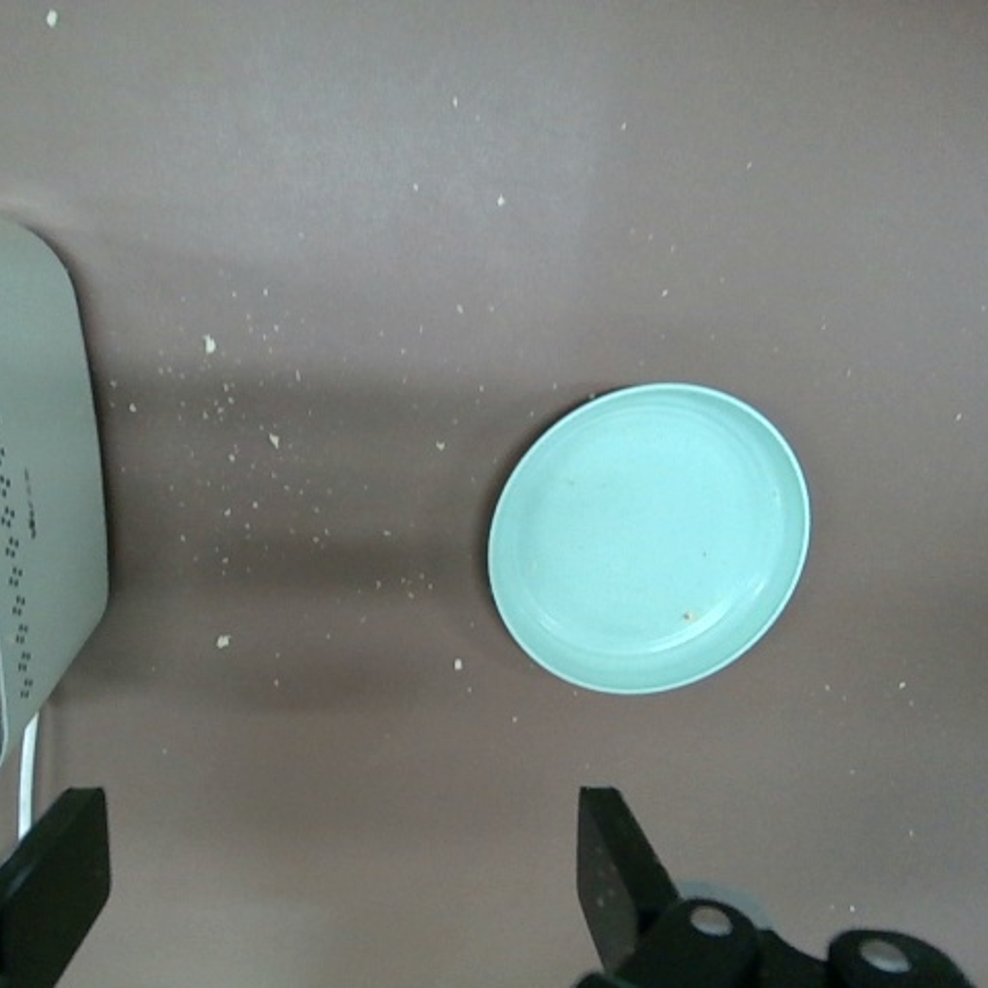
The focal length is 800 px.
Suppose a camera move to centre the mint-green plate near x=651, y=525 is too large. Which side of centre will the mint-green plate near x=651, y=525 end up on, right or left?
left
To get the mint-green plate near x=651, y=525 out of the picture by the shortest sideways route, do I slide it right or left?
right
